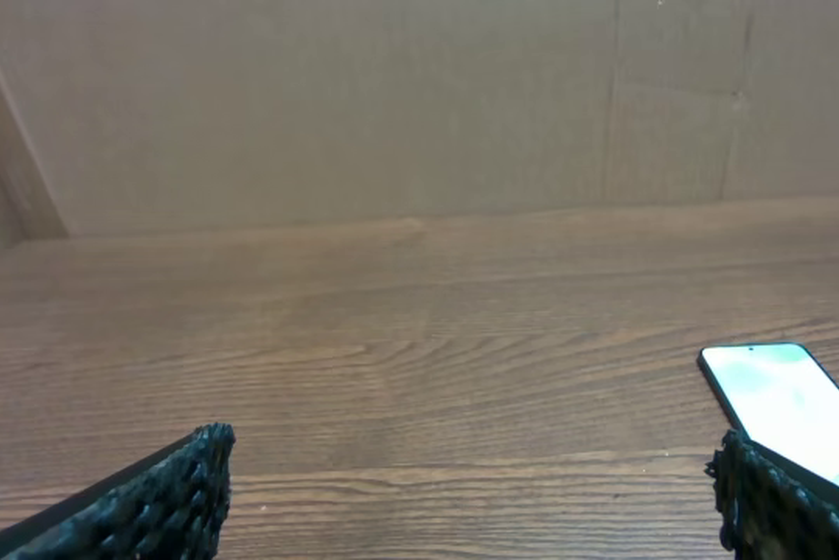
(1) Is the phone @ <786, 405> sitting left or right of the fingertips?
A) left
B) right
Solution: B
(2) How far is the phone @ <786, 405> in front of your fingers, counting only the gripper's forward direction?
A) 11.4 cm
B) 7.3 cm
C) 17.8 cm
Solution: C
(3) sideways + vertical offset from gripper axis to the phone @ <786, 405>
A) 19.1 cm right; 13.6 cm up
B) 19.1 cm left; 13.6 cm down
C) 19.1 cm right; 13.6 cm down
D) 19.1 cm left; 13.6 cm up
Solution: C
